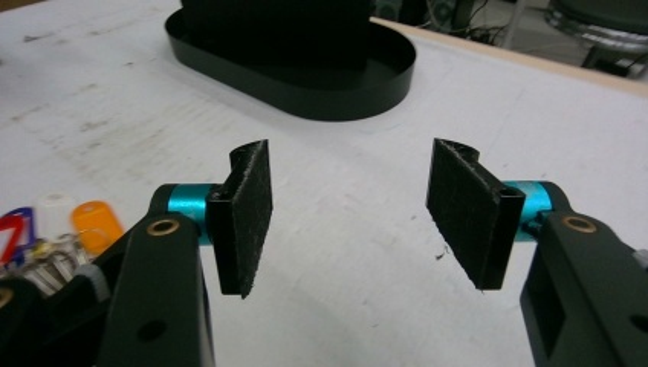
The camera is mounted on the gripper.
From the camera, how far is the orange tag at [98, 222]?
0.203 metres
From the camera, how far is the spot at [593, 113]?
0.288 metres
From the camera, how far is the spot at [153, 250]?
0.066 metres
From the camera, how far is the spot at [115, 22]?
0.454 metres
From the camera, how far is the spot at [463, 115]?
0.289 metres
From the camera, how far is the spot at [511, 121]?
0.282 metres
